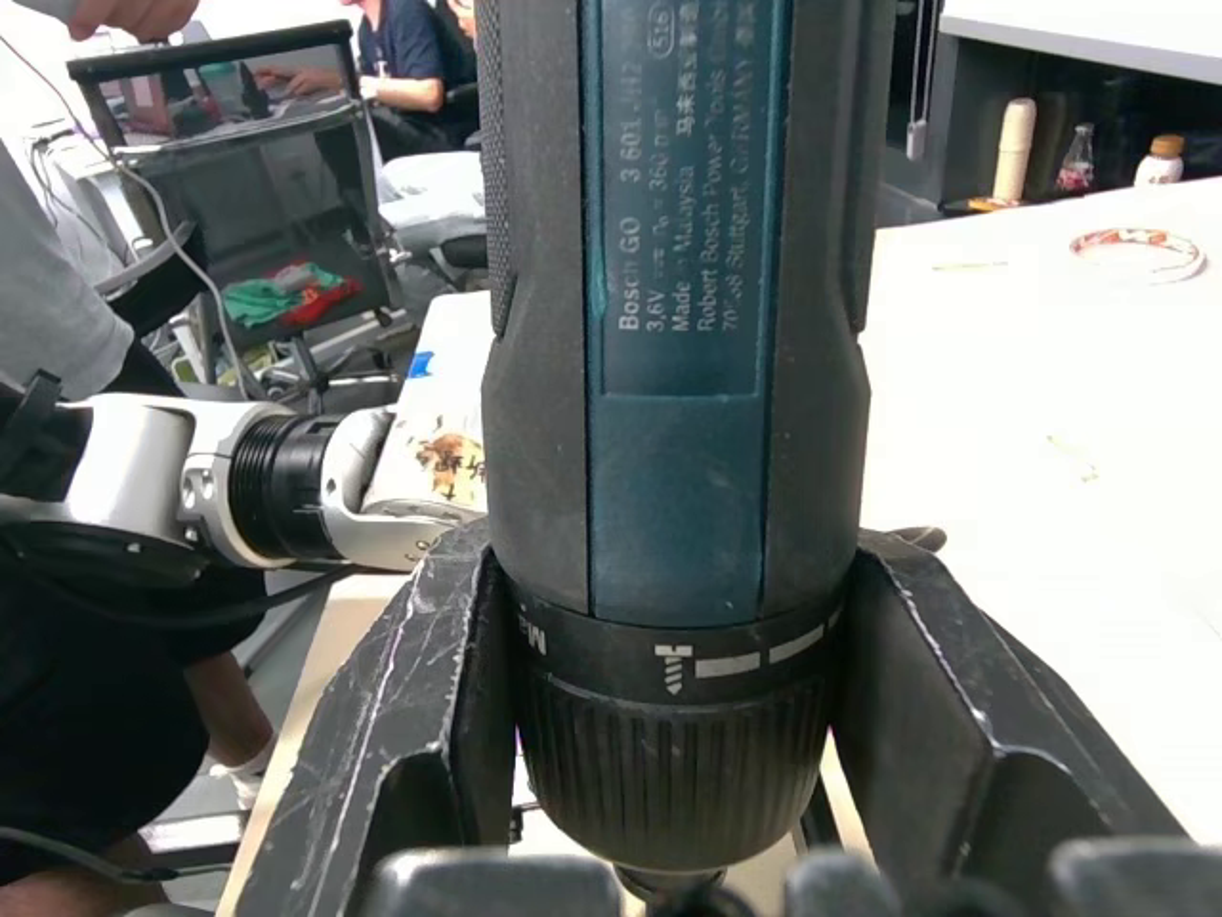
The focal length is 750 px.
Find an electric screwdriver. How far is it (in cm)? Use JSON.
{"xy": [684, 148], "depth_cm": 5.9}
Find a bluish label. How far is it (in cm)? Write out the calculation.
Location: (690, 65)
Endpoints: (602, 197), (766, 197)
Size in the image = 766 - 602 = 164 px
Actual size ≈ 1.3 cm
Distance from the camera = focal length · actual size / size in the image = 750 · 1.3 / 164 = 5.9 cm
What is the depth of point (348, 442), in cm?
27.6
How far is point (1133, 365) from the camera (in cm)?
44.9
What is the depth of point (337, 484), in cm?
26.9
